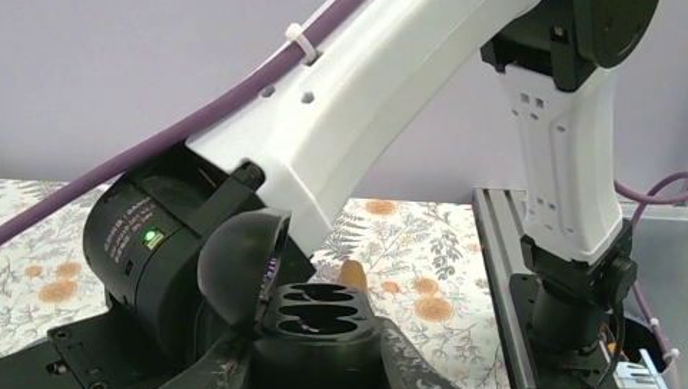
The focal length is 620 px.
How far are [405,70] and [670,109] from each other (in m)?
0.68

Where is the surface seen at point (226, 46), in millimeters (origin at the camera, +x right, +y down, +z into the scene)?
(-150, -186, 797)

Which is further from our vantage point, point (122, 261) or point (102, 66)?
point (102, 66)

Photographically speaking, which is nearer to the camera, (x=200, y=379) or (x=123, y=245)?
(x=200, y=379)

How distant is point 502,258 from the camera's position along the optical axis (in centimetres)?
73.4

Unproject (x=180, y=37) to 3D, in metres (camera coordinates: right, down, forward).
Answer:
(-0.208, -0.197, 0.796)

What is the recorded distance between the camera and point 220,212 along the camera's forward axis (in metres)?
0.22

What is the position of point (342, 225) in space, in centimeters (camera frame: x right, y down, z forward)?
(-0.3, 4.0, 78.6)

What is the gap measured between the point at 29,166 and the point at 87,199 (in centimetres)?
14.6

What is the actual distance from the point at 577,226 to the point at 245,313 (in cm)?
39.8

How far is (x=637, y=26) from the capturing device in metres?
0.33

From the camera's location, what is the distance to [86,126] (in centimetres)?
85.9

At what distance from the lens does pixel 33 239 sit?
731mm

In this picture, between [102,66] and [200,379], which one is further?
[102,66]

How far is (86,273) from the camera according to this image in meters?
0.68

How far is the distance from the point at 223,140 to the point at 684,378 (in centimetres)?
52.2

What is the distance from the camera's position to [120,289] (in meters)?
0.23

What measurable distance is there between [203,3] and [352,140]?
59.1cm

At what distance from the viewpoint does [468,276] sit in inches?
27.52

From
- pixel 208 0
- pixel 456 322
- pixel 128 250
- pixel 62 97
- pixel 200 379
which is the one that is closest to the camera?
pixel 200 379

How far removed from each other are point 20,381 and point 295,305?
6.23 inches

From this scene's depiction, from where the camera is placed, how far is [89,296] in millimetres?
643

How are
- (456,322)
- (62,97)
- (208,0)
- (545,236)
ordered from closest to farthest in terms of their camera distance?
(545,236) < (456,322) < (208,0) < (62,97)
